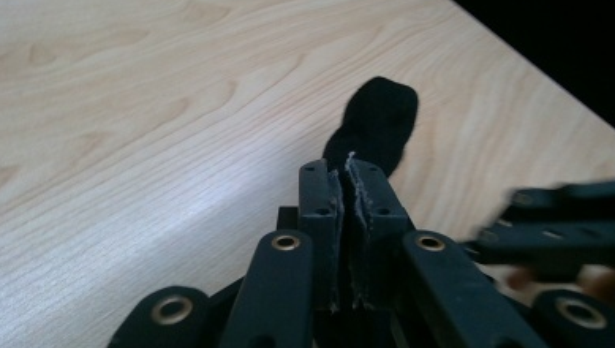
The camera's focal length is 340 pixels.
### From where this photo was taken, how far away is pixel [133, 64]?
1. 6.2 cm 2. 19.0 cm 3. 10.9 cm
2

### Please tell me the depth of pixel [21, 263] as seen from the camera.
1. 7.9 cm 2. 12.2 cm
2

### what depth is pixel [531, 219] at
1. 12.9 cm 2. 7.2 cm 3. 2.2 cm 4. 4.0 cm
1

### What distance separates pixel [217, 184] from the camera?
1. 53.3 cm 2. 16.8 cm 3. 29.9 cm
2

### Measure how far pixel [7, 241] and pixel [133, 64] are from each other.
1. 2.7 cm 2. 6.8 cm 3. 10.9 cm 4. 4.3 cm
3

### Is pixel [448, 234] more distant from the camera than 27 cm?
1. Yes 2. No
2

